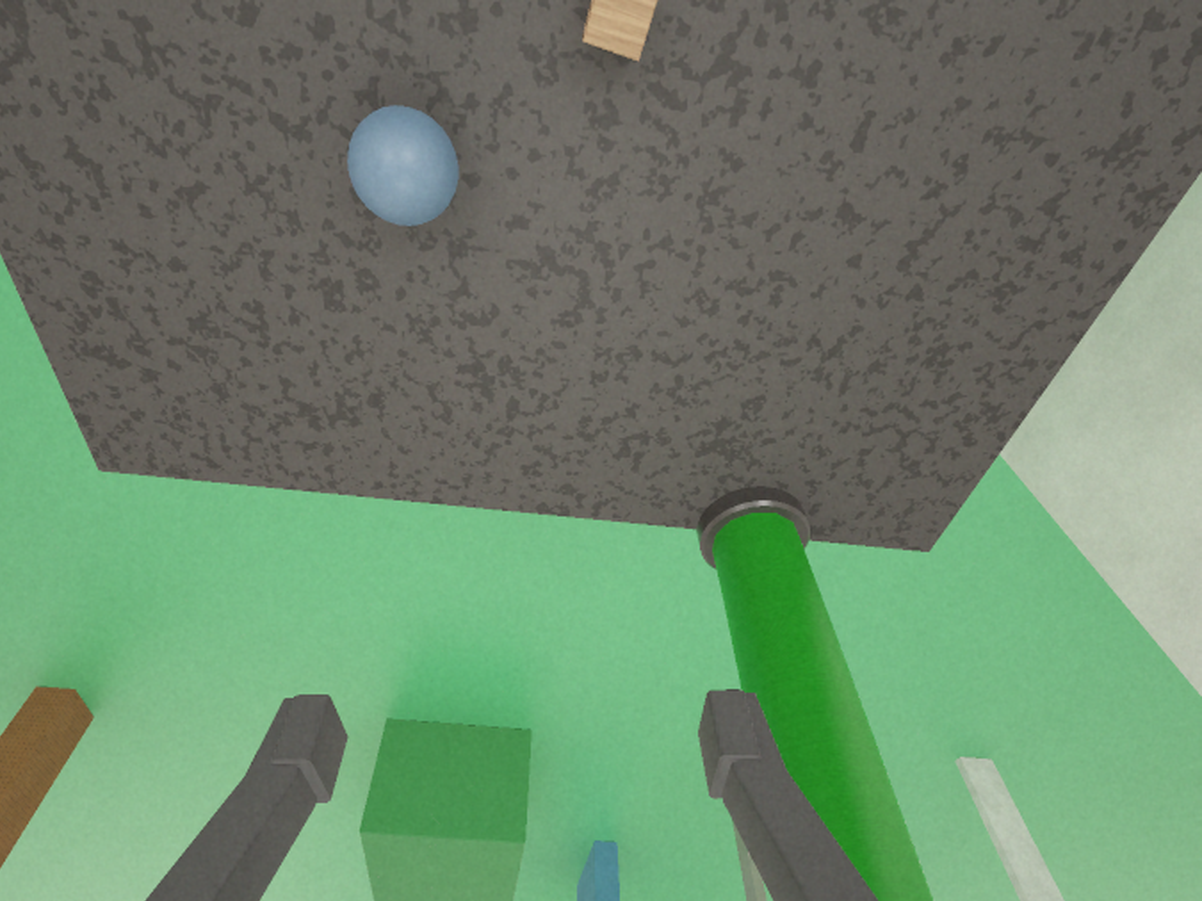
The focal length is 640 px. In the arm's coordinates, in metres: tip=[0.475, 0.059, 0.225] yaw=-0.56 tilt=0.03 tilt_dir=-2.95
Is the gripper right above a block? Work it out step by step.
Block: pixel (618, 25)
Going straight down, the gripper lands at: (555, 211)
Gap right in the image ≈ 0.033 m
Gap up in the image ≈ 0.091 m
Image right, in the arm's axes = (cos(yaw), sin(yaw)) = (cos(-0.56), sin(-0.56)) = (0.847, -0.531)
Image up, in the arm's axes = (-sin(yaw), cos(yaw)) = (0.531, 0.847)
Move = gap right × image right + gap up × image up = 0.033 × (0.847, -0.531) + 0.091 × (0.531, 0.847) = (0.076, 0.060) m
Target = tip + move = (0.475, 0.059) + (0.076, 0.060) = (0.551, 0.119) m
Distance to move = √(0.076² + 0.060²) = 0.097 m
Lined up (within 0.02 m)? 0.097 ≥ 0.02, so no
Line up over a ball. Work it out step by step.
Ball: pixel (403, 166)
Going straight down, the gripper lands at: (555, 211)
Gap right in the image ≈ -0.072 m
Gap up in the image ≈ 0.038 m
Image right, in the arm's axes = (cos(yaw), sin(yaw)) = (cos(-0.56), sin(-0.56)) = (0.847, -0.531)
Image up, in the arm's axes = (-sin(yaw), cos(yaw)) = (0.531, 0.847)
Move = gap right × image right + gap up × image up = -0.072 × (0.847, -0.531) + 0.038 × (0.531, 0.847) = (-0.041, 0.070) m
Target = tip + move = (0.475, 0.059) + (-0.041, 0.070) = (0.434, 0.129) m
Distance to move = √((-0.041)² + 0.070²) = 0.081 m
Lined up before moving (within 0.02 m)? 0.081 ≥ 0.02, so no
